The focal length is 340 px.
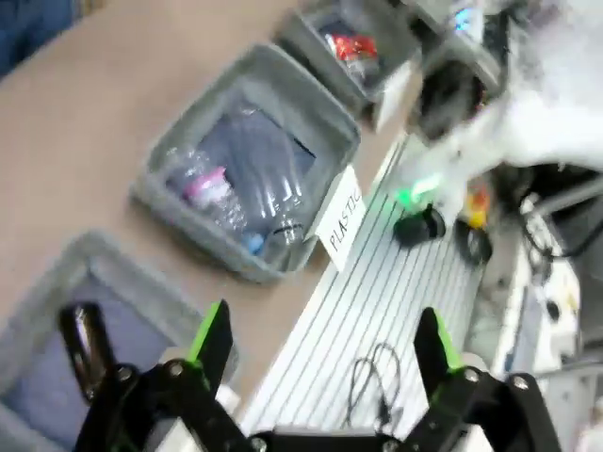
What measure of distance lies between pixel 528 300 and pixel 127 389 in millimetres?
1025

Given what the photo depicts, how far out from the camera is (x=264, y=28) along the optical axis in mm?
595

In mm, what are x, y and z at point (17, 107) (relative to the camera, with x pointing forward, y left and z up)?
(352, 418, 181)

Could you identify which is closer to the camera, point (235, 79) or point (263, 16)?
point (235, 79)

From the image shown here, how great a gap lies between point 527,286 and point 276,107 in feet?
2.747

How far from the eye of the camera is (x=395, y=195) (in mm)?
837

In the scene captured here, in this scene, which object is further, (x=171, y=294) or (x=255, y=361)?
(x=255, y=361)

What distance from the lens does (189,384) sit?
0.092 meters

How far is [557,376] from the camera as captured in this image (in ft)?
2.310

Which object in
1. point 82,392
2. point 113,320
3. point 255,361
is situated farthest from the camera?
point 255,361

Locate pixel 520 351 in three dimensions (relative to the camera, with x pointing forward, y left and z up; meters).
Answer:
(0.750, -0.592, -0.326)

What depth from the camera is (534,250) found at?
91.9cm

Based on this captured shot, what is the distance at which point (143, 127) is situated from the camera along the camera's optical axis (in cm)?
44.3

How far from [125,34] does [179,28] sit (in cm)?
9.9

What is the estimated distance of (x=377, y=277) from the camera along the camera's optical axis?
2.452 feet

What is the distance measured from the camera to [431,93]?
1.971 m

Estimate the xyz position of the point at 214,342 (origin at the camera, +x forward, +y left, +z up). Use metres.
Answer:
(0.124, 0.033, -0.043)

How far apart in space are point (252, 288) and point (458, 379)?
1.277 feet

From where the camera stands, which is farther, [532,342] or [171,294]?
[532,342]

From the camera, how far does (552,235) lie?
103.4 cm

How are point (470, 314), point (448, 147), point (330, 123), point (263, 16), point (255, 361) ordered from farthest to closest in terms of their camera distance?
point (470, 314)
point (448, 147)
point (263, 16)
point (330, 123)
point (255, 361)

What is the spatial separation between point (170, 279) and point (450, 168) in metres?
0.649

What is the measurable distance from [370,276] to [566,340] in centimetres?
87.4
